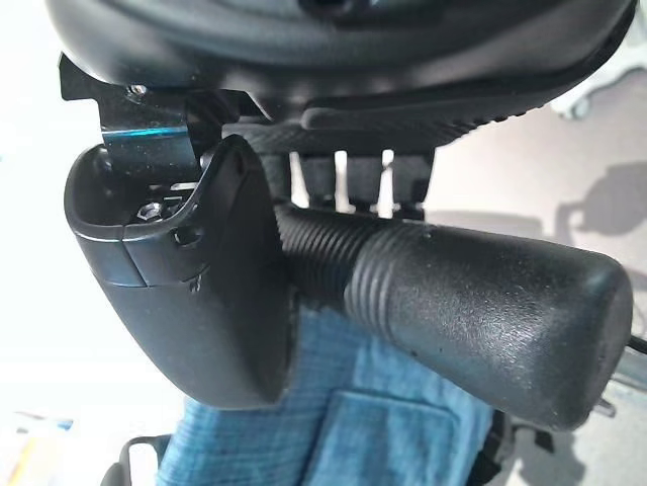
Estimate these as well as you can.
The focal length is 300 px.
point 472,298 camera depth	0.07m.
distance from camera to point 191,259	0.06m.
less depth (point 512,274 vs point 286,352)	Point 512,274.
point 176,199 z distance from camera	0.06m.
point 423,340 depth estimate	0.07m.
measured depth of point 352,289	0.09m.
